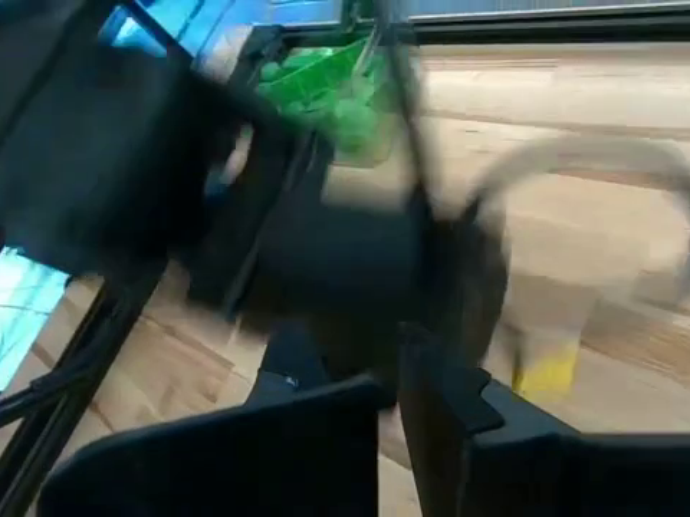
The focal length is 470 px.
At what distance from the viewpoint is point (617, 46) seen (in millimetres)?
402

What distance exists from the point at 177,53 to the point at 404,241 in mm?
88

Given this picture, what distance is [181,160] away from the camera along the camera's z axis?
14.2 centimetres

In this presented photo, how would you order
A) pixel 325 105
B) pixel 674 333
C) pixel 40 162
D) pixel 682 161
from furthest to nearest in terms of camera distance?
pixel 325 105
pixel 682 161
pixel 674 333
pixel 40 162

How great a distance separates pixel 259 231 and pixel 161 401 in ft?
1.39

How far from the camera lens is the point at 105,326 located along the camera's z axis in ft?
1.87

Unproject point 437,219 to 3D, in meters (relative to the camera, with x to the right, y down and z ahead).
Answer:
(0.026, -0.011, 0.130)

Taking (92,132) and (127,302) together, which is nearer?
(92,132)

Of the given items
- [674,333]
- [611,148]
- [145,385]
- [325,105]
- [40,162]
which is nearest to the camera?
[40,162]

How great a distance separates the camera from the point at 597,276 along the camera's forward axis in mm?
336

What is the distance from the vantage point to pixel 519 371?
1.105ft

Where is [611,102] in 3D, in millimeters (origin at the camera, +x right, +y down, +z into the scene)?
(226, -132, 385)

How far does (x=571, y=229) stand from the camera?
0.36 meters

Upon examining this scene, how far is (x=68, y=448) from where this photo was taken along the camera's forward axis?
54.6cm

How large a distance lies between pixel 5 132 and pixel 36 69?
0.02 metres

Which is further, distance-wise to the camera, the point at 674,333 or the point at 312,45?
the point at 312,45

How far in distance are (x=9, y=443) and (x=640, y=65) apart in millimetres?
789

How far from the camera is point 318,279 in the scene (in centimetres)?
14.4

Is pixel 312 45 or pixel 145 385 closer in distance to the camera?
pixel 145 385

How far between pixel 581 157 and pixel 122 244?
14.44 inches

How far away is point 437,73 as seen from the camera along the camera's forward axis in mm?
499

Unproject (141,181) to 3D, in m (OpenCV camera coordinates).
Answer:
(-0.057, -0.022, 0.133)

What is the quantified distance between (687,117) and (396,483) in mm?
360
